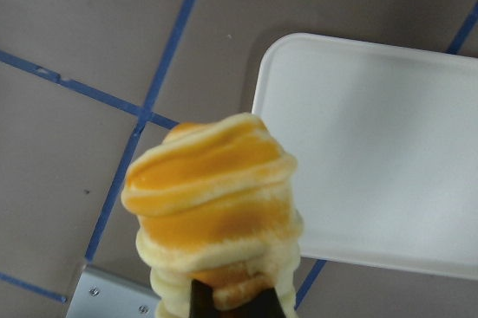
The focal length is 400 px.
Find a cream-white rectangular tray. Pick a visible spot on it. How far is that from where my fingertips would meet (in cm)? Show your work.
Where the fingertips would meet: at (231, 304), depth: about 16.0 cm
Cream-white rectangular tray: at (376, 120), depth: about 38.2 cm
Forward = object depth - fingertip depth = 38.2 - 16.0 = 22.2 cm
Right of the fingertips: about 15.4 cm
Down from the fingertips: about -9.5 cm
Distance = sqrt(forward^2 + right^2 + down^2) = sqrt(22.2^2 + 15.4^2 + (-9.5)^2) = 28.6 cm
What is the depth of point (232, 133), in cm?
15.3
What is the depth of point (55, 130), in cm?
40.0
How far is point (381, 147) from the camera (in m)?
0.391
